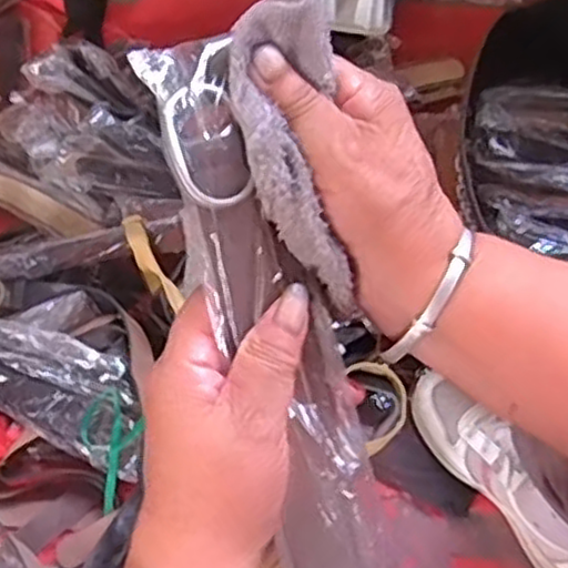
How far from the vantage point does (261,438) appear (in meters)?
0.285

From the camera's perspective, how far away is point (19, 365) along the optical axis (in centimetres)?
78.8

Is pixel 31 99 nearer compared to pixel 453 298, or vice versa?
pixel 453 298

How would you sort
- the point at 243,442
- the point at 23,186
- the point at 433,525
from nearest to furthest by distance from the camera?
the point at 243,442 < the point at 433,525 < the point at 23,186

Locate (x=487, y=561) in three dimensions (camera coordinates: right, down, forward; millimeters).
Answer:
(199, 273, 797)

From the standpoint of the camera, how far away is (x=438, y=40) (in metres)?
1.179

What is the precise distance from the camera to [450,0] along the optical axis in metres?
1.120

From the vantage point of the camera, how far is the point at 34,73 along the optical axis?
0.806 meters

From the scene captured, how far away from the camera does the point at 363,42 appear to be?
101.5 cm

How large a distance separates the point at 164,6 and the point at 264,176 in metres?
0.884

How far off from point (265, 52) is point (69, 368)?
56.3cm

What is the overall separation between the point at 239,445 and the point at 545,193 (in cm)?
69.6

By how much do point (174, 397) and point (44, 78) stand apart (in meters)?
0.620

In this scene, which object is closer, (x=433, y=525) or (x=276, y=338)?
(x=276, y=338)

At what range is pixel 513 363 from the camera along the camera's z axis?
1.032ft

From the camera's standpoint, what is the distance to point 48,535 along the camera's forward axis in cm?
78.4

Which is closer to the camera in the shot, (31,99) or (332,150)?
(332,150)

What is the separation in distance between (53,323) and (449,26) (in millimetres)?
741

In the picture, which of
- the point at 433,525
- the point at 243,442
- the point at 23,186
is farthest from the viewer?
the point at 23,186

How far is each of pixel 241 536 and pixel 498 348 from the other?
123mm

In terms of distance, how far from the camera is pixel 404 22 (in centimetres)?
116.0

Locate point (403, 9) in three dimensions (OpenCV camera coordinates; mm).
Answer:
(177, -409, 1144)

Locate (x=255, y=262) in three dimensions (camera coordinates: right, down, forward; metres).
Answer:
(-0.012, -0.009, 0.308)
